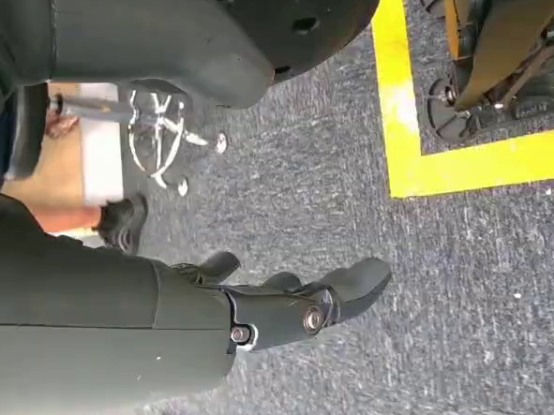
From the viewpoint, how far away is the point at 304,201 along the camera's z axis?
2.407 ft

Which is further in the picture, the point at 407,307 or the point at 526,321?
the point at 407,307

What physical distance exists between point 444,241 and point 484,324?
11.7 cm

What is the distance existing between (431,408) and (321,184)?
38.1 cm

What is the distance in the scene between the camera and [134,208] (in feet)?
3.825

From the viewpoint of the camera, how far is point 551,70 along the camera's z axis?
43.9cm

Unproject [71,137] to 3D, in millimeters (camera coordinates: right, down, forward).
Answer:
(-583, -200, 1148)

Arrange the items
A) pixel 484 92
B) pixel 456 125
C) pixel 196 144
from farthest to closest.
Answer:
pixel 196 144
pixel 456 125
pixel 484 92

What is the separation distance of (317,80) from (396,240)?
306 millimetres

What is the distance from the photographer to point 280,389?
796 mm

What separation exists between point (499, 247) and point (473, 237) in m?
0.032

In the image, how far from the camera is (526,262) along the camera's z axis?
1.584ft

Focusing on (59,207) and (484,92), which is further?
(59,207)

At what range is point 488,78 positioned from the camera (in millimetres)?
371

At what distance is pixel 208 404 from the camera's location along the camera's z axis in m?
0.979

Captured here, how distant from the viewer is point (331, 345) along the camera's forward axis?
0.703m

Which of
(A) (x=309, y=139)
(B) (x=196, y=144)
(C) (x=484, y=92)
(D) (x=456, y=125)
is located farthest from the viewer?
(B) (x=196, y=144)

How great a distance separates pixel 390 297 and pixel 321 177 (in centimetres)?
22.8

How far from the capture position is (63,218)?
3.578ft

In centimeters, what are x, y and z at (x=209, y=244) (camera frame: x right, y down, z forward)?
(-15.7, 8.7, 94.9)

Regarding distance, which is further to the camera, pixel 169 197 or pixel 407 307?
pixel 169 197

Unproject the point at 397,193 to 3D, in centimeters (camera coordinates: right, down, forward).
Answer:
(17.9, -2.1, 60.0)

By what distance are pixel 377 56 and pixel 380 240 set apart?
28.0 cm
